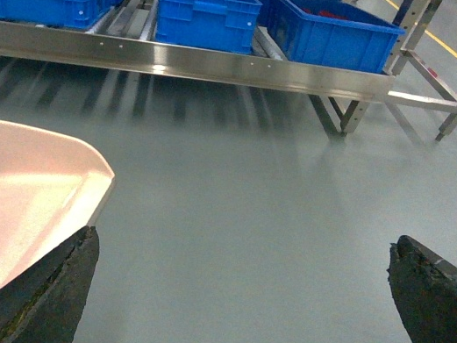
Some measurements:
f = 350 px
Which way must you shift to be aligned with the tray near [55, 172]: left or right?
Left, that's it.

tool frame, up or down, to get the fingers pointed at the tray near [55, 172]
It's down in the gripper's frame.

